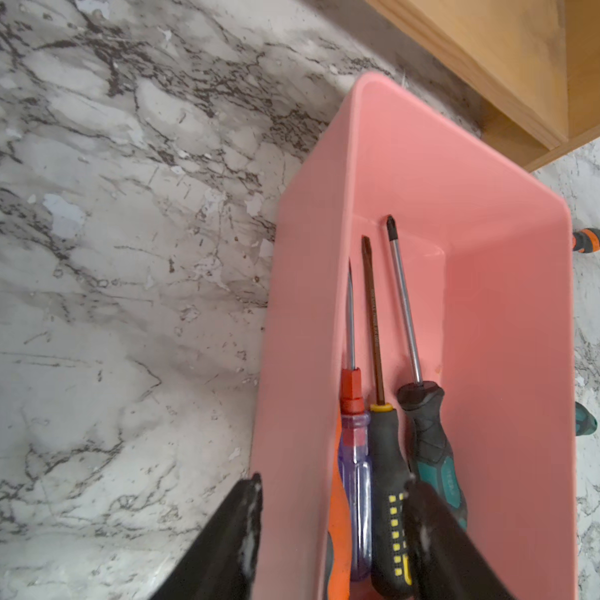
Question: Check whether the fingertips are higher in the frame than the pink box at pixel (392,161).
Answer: no

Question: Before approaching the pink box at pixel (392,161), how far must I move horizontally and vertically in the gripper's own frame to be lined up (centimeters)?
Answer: right by 2.9 cm / up by 7.3 cm

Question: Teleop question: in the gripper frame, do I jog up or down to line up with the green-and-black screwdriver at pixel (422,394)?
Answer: down

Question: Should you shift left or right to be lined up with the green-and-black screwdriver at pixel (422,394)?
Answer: right

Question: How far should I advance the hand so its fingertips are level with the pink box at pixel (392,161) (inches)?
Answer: 4.2 in

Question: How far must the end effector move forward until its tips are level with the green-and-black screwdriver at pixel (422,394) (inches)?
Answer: 3.5 in

